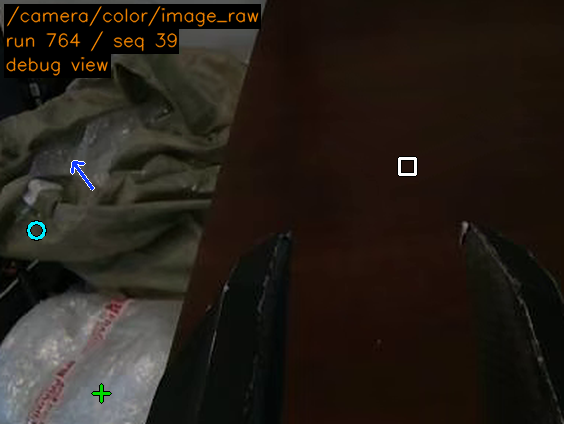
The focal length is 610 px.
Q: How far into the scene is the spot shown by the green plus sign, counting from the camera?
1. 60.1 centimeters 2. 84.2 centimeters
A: 2.
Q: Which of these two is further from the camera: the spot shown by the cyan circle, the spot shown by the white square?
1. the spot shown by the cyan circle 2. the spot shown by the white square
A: 1.
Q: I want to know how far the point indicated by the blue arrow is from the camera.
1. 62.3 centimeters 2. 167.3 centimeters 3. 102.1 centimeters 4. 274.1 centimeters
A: 3.
